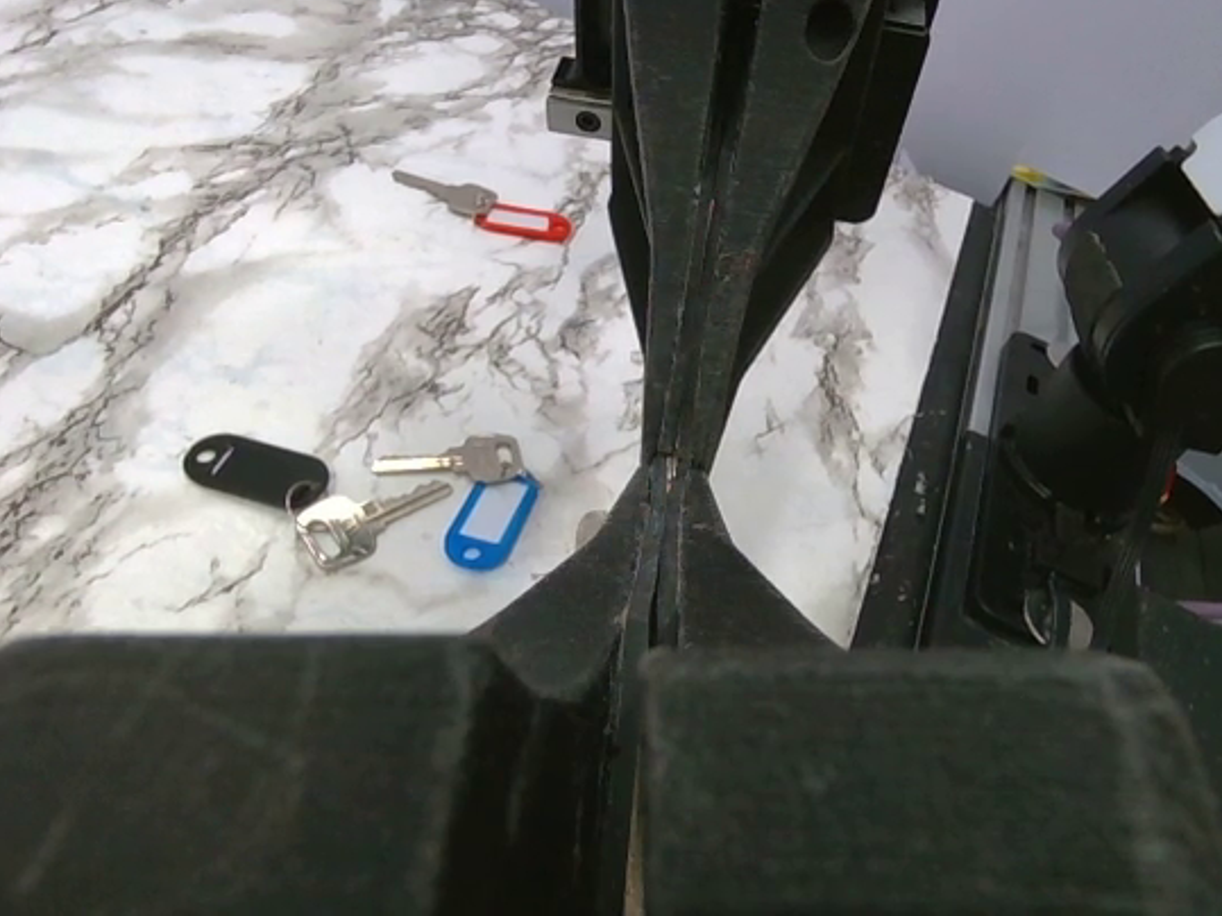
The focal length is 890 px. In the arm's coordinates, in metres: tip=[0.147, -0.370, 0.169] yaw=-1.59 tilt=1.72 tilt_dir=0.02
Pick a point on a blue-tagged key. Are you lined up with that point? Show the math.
Blue-tagged key: at (488, 524)
Going straight down, the gripper lands at: (536, 845)
Error right in the image ≈ -0.033 m
Error up in the image ≈ 0.102 m
Image right, in the arm's axes = (cos(yaw), sin(yaw)) = (cos(-1.59), sin(-1.59)) = (-0.019, -1.000)
Image up, in the arm's axes = (-sin(yaw), cos(yaw)) = (1.000, -0.019)
Move = error right * image right + error up * image up = -0.033 * (-0.019, -1.000) + 0.102 * (1.000, -0.019) = (0.103, 0.031) m
Target = tip + move = (0.147, -0.370) + (0.103, 0.031) = (0.250, -0.339) m
Distance to move = sqrt(0.103^2 + 0.031^2) = 0.108 m
Lined up (within 0.02 m)? 0.108 >= 0.02, so no
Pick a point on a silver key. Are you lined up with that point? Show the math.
Silver key: at (488, 461)
Going straight down, the gripper lands at: (536, 845)
Error right in the image ≈ -0.038 m
Error up in the image ≈ 0.130 m
Image right, in the arm's axes = (cos(yaw), sin(yaw)) = (cos(-1.59), sin(-1.59)) = (-0.019, -1.000)
Image up, in the arm's axes = (-sin(yaw), cos(yaw)) = (1.000, -0.019)
Move = error right * image right + error up * image up = -0.038 * (-0.019, -1.000) + 0.130 * (1.000, -0.019) = (0.131, 0.036) m
Target = tip + move = (0.147, -0.370) + (0.131, 0.036) = (0.278, -0.334) m
Distance to move = sqrt(0.131^2 + 0.036^2) = 0.136 m
Lined up (within 0.02 m)? 0.136 >= 0.02, so no
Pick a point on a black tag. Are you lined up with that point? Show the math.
Black tag: at (257, 472)
Going straight down, the gripper lands at: (536, 845)
Error right in the image ≈ -0.111 m
Error up in the image ≈ 0.105 m
Image right, in the arm's axes = (cos(yaw), sin(yaw)) = (cos(-1.59), sin(-1.59)) = (-0.019, -1.000)
Image up, in the arm's axes = (-sin(yaw), cos(yaw)) = (1.000, -0.019)
Move = error right * image right + error up * image up = -0.111 * (-0.019, -1.000) + 0.105 * (1.000, -0.019) = (0.107, 0.109) m
Target = tip + move = (0.147, -0.370) + (0.107, 0.109) = (0.254, -0.261) m
Distance to move = sqrt(0.107^2 + 0.109^2) = 0.153 m
Lined up (within 0.02 m)? 0.153 >= 0.02, so no
